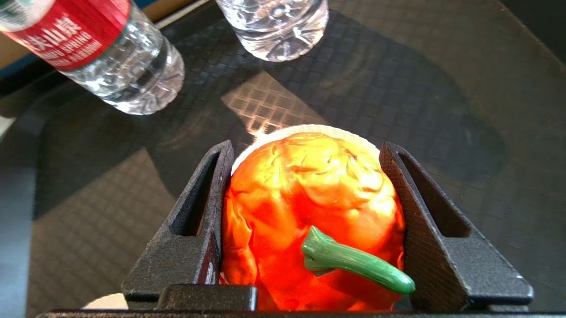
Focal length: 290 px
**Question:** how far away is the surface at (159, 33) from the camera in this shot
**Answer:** about 196 mm

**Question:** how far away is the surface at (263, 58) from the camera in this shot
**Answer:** about 197 mm

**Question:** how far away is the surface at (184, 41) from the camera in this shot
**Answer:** about 235 mm

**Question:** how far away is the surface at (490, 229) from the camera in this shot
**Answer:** about 128 mm

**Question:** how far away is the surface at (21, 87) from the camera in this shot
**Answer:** about 266 mm

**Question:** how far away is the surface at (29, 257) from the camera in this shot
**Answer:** about 202 mm

